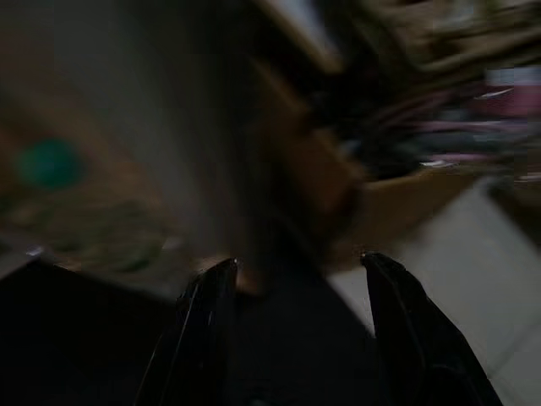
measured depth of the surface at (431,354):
2.7 inches
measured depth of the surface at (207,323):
3.1 inches
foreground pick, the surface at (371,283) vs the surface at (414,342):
The surface at (414,342)
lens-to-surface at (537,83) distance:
9.1 inches
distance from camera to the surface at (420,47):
8.9 inches
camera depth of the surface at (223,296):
3.5 inches
